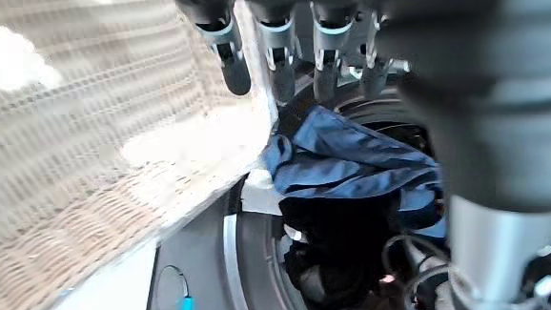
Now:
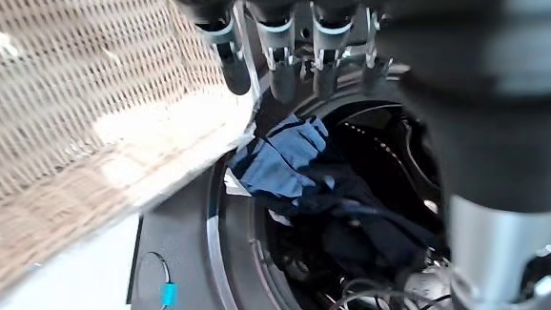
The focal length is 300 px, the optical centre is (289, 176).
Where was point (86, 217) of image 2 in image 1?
[115, 240]
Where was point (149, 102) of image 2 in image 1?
[173, 127]
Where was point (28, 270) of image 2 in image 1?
[61, 294]
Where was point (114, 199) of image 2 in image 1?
[142, 223]
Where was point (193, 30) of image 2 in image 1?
[215, 58]
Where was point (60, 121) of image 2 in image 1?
[91, 148]
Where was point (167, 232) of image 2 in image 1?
[185, 246]
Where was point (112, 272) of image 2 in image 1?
[132, 285]
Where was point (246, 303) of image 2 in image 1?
out of view
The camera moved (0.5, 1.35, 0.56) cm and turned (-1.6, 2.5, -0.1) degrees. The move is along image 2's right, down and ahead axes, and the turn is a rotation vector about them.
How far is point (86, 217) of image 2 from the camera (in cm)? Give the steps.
Same point in image 1: (115, 240)
Lens distortion: small
With the camera's turn undone = (115, 240) rotated by (1.6, -2.5, 0.1) degrees = (98, 233)
Disparity in y = 233 - 217 = 16 px
Pixels from centre = 233 - 176 = 57 px
Depth = (focal length * move down - pixels from centre * move ahead) / disparity = (300 * 1.35 - 57 * 0.56) / 16 = (405 - 31.92) / 16 = 373.08 / 16 = 23.3 cm
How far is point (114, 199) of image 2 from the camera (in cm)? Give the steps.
Same point in image 1: (142, 223)
Lens distortion: small
With the camera's turn undone = (142, 223) rotated by (1.6, -2.5, 0.1) degrees = (126, 215)
Disparity in y = 215 - 199 = 16 px
Pixels from centre = 215 - 176 = 39 px
Depth = (focal length * move down - pixels from centre * move ahead) / disparity = (300 * 1.35 - 39 * 0.56) / 16 = (405 - 21.84) / 16 = 383.16 / 16 = 23.9 cm
